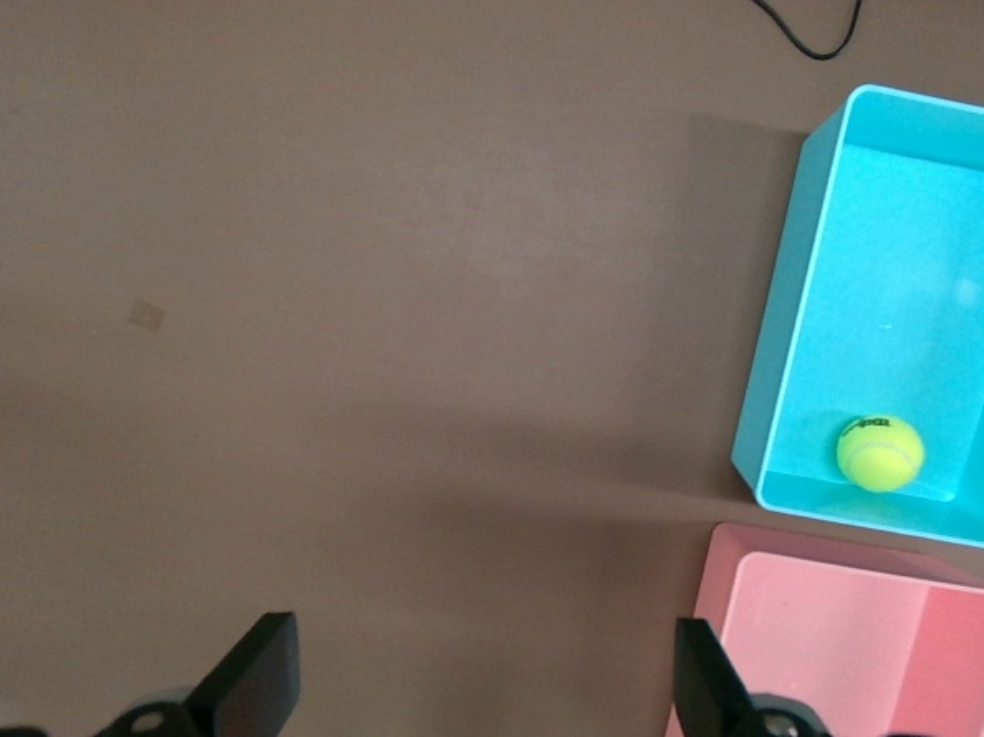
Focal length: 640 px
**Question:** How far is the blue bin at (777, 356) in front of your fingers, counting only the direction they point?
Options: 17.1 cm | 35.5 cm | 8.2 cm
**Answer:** 35.5 cm

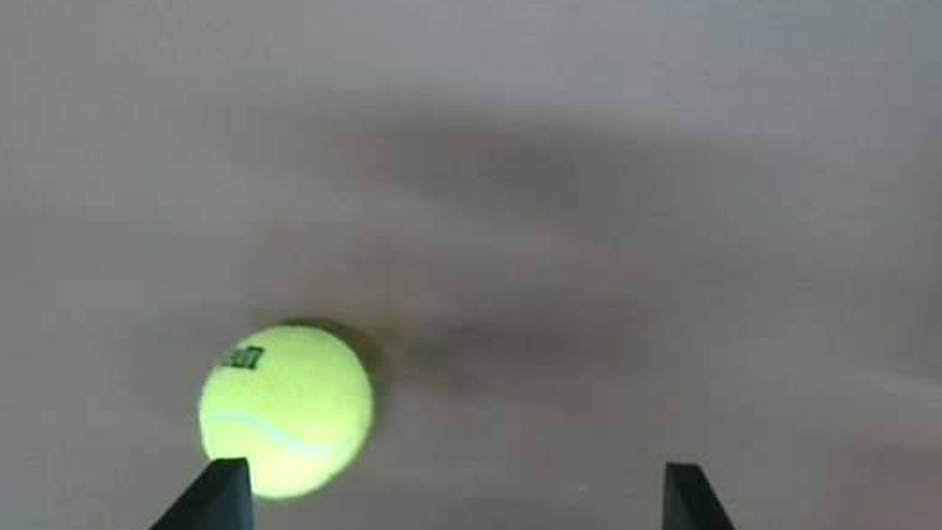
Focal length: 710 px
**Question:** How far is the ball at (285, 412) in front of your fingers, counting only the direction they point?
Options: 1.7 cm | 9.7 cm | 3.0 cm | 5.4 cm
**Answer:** 9.7 cm

